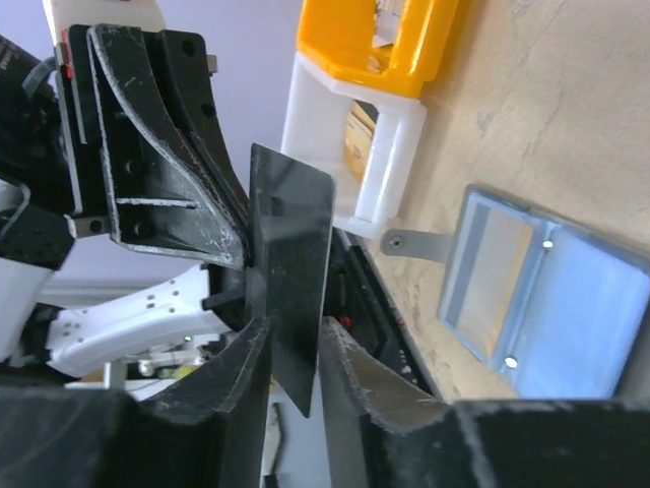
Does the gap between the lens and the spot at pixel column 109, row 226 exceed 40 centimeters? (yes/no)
no
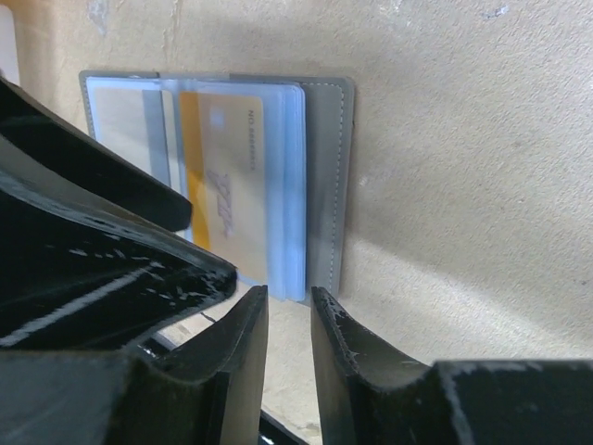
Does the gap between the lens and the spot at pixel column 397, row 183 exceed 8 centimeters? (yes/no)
yes
